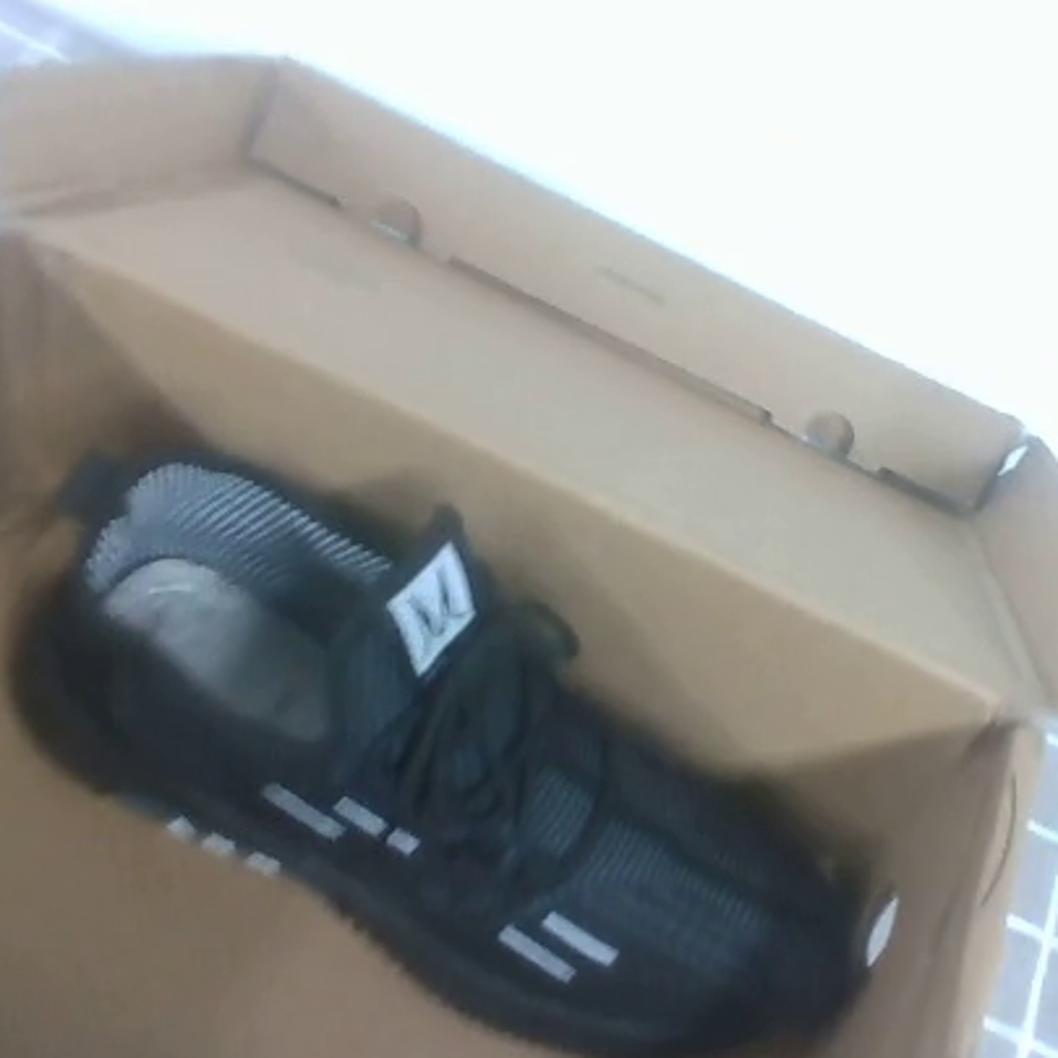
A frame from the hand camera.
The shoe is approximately eleven centimetres in width.
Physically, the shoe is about twenty-six centimetres in length.
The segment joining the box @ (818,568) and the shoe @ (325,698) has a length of fifteen centimetres.
